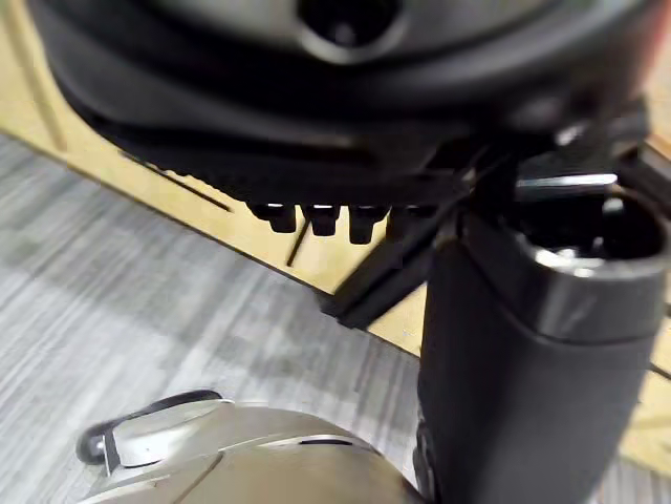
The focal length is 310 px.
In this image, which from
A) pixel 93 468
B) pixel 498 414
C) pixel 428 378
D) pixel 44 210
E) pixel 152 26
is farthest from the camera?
pixel 44 210

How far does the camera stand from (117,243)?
26.00 inches

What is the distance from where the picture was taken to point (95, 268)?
2.063 feet

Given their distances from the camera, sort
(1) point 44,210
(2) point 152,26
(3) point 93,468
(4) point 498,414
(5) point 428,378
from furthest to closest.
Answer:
1. (1) point 44,210
2. (3) point 93,468
3. (5) point 428,378
4. (4) point 498,414
5. (2) point 152,26

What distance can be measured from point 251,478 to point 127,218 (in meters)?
0.740

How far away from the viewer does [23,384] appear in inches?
20.32

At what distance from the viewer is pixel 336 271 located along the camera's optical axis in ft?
2.251

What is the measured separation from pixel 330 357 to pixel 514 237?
0.696 meters

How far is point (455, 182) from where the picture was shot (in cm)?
6.1

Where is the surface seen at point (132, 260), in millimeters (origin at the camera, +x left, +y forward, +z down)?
(446, 655, -21)

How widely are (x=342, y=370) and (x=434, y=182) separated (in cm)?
69.7

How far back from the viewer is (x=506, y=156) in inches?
2.10

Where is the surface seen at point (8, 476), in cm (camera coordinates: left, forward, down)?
(52.0, 46.4, 31.3)

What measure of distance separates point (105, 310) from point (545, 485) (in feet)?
2.420

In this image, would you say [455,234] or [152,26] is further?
[455,234]

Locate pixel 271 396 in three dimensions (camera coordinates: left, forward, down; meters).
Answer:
(0.156, 0.640, 0.254)

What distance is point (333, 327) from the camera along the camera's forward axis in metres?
0.742

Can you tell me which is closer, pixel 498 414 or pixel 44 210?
pixel 498 414

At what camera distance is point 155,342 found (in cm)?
60.7

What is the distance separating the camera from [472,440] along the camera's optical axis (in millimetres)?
68

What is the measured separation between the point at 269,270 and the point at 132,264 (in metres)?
0.275

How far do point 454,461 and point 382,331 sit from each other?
0.693 m
